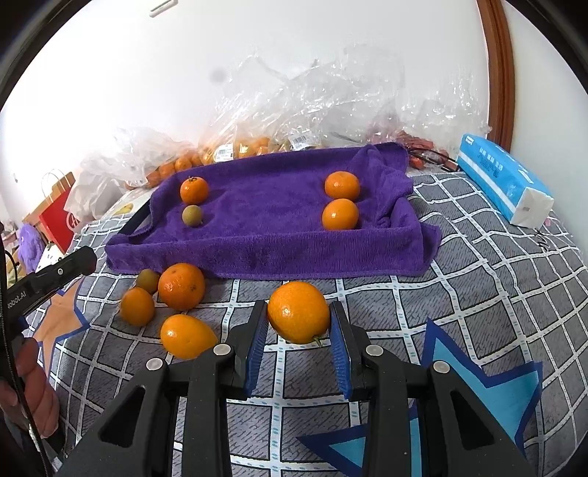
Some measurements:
The nearer to the camera, of the spot at pixel 443,243 and the large orange at pixel 298,312, is the large orange at pixel 298,312.
The tray at pixel 265,253 appears at a camera distance of 168 millimeters.
Looking at the small brownish fruit at pixel 148,280 and the spot at pixel 320,181, the one further back is the spot at pixel 320,181.
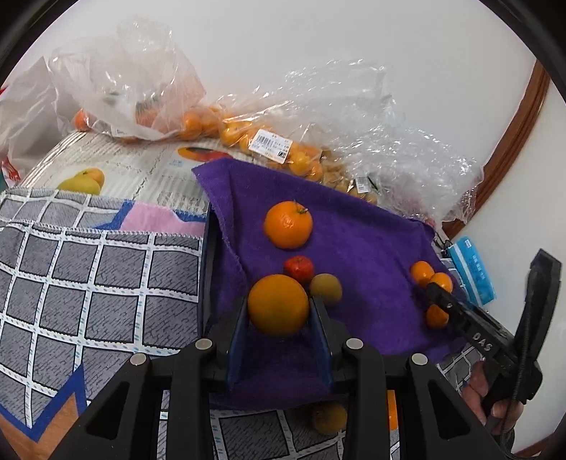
The nearer to the camera, of the small red fruit at pixel 299,268 and the purple towel at pixel 368,255, is the small red fruit.
The round orange at pixel 278,305 appears at a camera distance of 101 millimeters.
Looking at the spot at pixel 150,361 and the spot at pixel 258,365, the one further back is the spot at pixel 258,365.
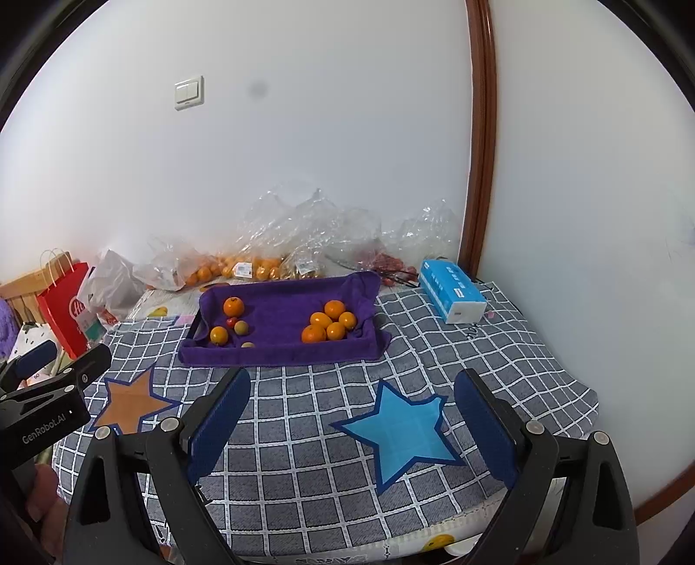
The nearer to the camera, of the spot at pixel 175,322 and the spot at pixel 267,481, is the spot at pixel 267,481.
The tray at pixel 278,354 appears at a camera distance of 397 millimeters.
Looking at the spot at pixel 296,190 and the oranges at pixel 332,330, the one further back is the spot at pixel 296,190.
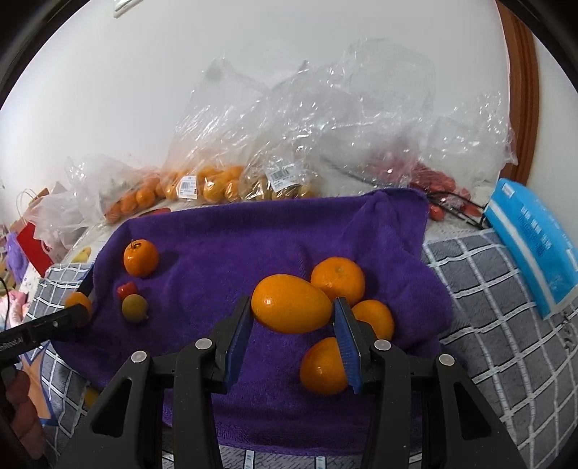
The nearer to the camera, of the oval orange at pixel 291,303 and the spot at pixel 458,118, is the oval orange at pixel 291,303.
The spot at pixel 435,360 appears at a camera distance of 62 millimeters.
Looking at the spot at pixel 334,306 and the spot at pixel 345,291, the one further back is the spot at pixel 345,291.
